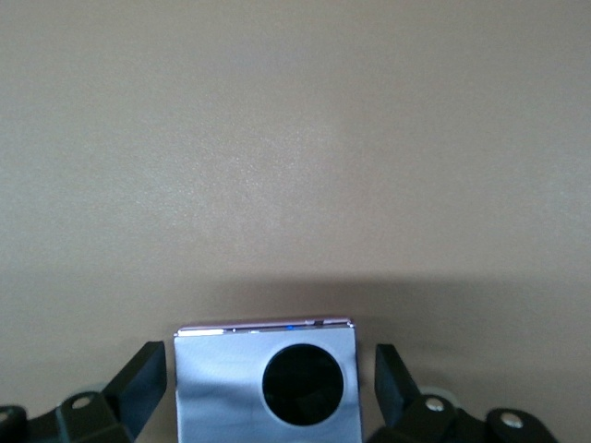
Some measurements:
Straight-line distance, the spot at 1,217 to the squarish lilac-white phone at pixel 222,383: 131 millimetres.
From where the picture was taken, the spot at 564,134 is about 162 millimetres away.
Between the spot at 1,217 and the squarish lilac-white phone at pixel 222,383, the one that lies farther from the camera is the spot at 1,217.
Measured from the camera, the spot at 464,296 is 159 millimetres away.
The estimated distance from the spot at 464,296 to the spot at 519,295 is 25 millimetres.
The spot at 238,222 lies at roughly 164 millimetres from the camera.
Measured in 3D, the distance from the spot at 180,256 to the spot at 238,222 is 31 millimetres.
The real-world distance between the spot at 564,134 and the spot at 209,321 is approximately 183 millimetres.
